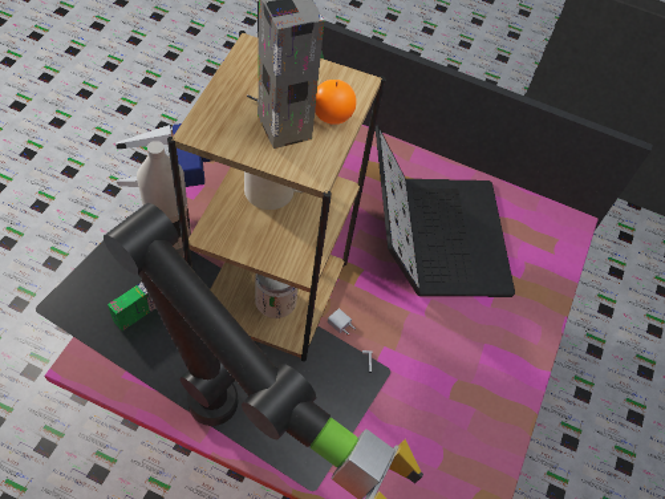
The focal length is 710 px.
Tell me the distance from the camera to the box at (288, 65). (in meters) Use a full sentence.

The depth of the box at (288, 65) is 0.91 meters.

Find the depth of the spot at (420, 250). (in meters) Use a full sentence.

From the lens, the spot at (420, 250) is about 1.60 meters away.

What's the straight distance from the box at (288, 65) over to the laptop at (443, 232)? (in meters) Use a full sentence.

A straight line from the box at (288, 65) to the laptop at (443, 232) would be 0.81 meters long.

What is the Euclidean distance between the spot at (217, 198) and the spot at (125, 193)? (in meters) Use a full sentence.

The Euclidean distance from the spot at (217, 198) to the spot at (125, 193) measures 1.37 meters.

